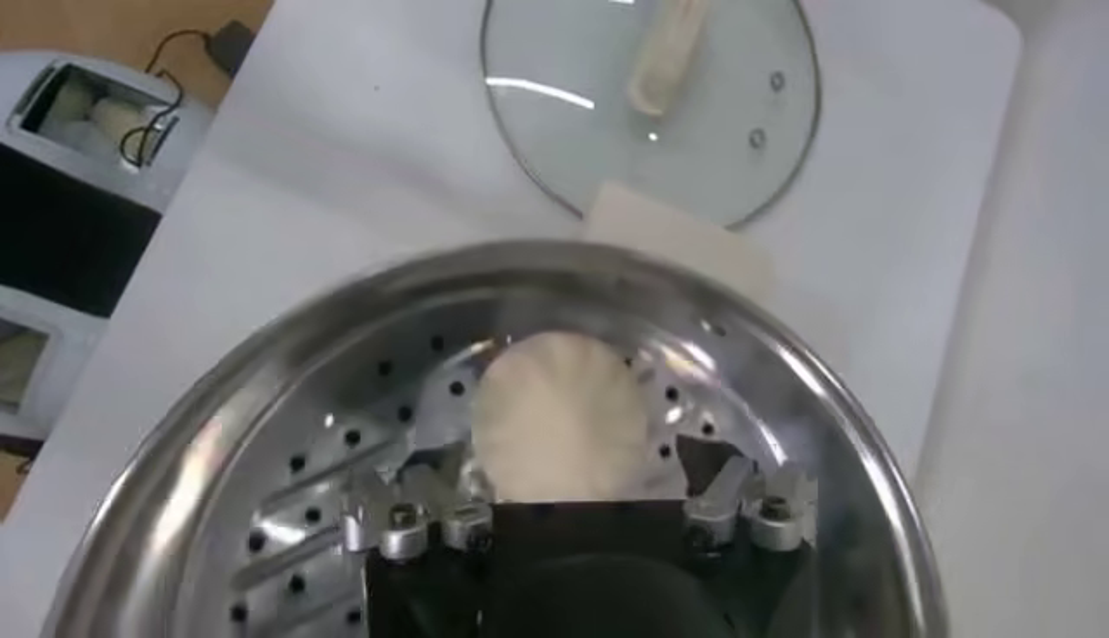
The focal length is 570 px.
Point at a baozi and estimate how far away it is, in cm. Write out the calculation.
Pixel: (553, 408)
Edge pixels: (472, 419), (645, 413)
Size in the image = √((645 - 472)² + (419 - 413)²) = 173 px
True size ≈ 7.2 cm
Distance from the camera = focal length · true size / size in the image = 570 · 7.2 / 173 = 23.7 cm
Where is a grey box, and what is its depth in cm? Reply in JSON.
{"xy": [78, 167], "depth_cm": 79.6}
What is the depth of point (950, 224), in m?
0.49
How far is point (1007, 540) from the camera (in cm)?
44.0
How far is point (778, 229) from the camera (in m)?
0.46
